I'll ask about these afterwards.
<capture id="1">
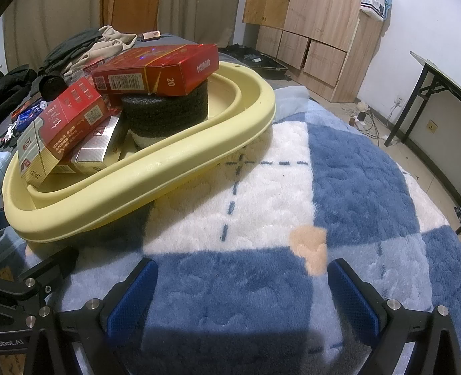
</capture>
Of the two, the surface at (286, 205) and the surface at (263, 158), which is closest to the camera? the surface at (286, 205)
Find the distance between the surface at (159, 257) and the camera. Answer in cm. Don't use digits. eleven centimetres
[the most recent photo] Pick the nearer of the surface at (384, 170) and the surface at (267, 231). the surface at (267, 231)
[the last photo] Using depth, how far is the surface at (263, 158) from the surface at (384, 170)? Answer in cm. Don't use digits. eleven centimetres
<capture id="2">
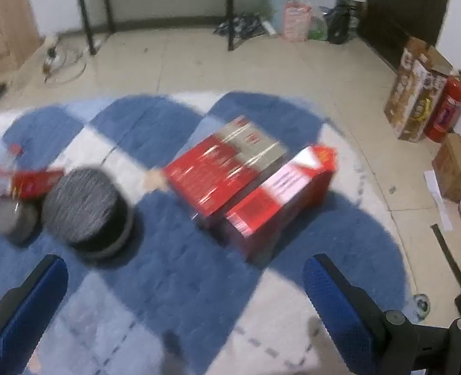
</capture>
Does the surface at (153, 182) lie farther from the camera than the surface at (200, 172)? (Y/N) Y
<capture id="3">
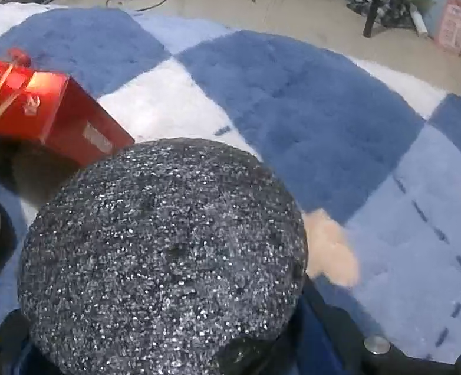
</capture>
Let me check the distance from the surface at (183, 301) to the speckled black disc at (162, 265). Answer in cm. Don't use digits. one centimetre
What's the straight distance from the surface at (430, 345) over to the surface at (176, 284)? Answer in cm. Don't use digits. ten centimetres
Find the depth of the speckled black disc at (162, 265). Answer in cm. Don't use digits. eight centimetres
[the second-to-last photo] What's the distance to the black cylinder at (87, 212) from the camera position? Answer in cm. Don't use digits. twenty centimetres
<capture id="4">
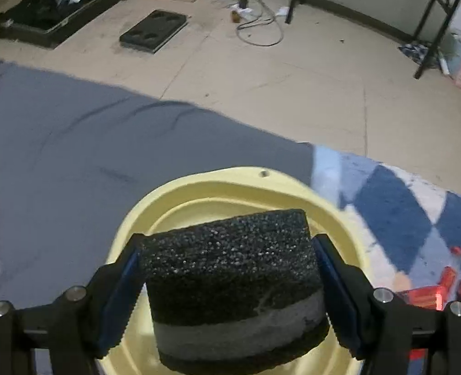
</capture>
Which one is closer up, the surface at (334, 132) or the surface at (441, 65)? the surface at (334, 132)
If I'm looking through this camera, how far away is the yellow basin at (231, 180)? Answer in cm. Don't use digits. twenty-eight centimetres
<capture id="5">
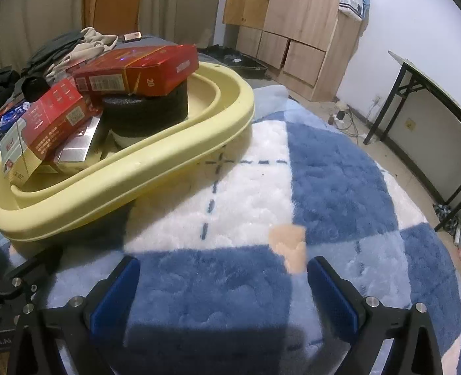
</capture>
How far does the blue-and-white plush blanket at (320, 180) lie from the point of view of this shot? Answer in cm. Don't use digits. fourteen centimetres
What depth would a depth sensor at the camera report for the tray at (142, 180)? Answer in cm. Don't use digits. eleven centimetres
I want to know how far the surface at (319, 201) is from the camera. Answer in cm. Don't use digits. thirteen centimetres
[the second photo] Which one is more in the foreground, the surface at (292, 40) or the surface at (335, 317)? the surface at (335, 317)
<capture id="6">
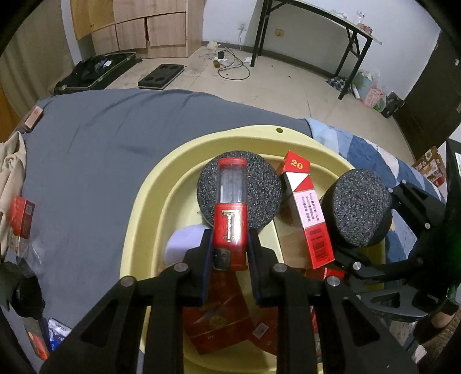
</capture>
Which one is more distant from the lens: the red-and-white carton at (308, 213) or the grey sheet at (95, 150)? the grey sheet
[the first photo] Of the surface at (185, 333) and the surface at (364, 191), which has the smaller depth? the surface at (185, 333)
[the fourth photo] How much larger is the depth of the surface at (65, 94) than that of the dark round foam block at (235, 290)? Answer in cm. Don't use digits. twenty-eight centimetres
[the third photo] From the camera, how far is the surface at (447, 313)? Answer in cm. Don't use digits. twelve centimetres
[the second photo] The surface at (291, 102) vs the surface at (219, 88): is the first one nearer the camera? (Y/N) Y
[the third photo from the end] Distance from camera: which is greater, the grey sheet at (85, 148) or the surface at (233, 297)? the grey sheet at (85, 148)
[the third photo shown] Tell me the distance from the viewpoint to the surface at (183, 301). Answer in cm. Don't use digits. seven centimetres
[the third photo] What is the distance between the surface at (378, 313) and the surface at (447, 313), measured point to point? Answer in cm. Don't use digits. three centimetres
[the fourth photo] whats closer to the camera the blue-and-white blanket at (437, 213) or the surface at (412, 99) the blue-and-white blanket at (437, 213)
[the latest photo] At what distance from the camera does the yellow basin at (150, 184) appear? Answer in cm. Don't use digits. fourteen centimetres
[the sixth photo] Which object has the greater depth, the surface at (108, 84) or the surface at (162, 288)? the surface at (108, 84)
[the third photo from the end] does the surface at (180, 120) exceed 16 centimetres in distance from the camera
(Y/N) Y
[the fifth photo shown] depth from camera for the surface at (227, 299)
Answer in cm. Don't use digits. nine centimetres
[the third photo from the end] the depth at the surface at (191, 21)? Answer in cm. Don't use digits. one hundred twenty-four centimetres
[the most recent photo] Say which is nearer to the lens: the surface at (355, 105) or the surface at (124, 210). the surface at (124, 210)
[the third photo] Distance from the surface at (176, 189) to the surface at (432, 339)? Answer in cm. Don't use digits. eleven centimetres
